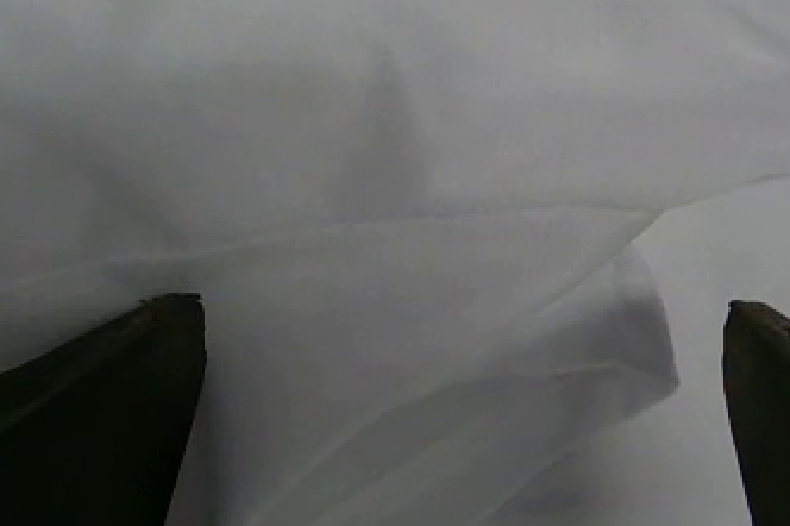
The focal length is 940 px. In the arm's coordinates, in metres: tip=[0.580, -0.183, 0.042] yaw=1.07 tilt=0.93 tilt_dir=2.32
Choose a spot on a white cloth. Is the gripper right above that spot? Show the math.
White cloth: at (336, 22)
Spot straight below the gripper: (415, 306)
Offset right in the image ≈ -0.016 m
Offset up in the image ≈ 0.050 m
Image right, in the arm's axes = (cos(yaw), sin(yaw)) = (cos(1.07), sin(1.07)) = (0.480, 0.877)
Image up, in the arm's axes = (-sin(yaw), cos(yaw)) = (-0.877, 0.480)
Move = offset right × image right + offset up × image up = -0.016 × (0.480, 0.877) + 0.050 × (-0.877, 0.480) = (-0.052, 0.010) m
Goal = tip + move = (0.580, -0.183) + (-0.052, 0.010) = (0.528, -0.173) m
Distance to move = √((-0.052)² + 0.010²) = 0.053 m
Lined up (within 0.02 m)? 0.053 ≥ 0.02, so no
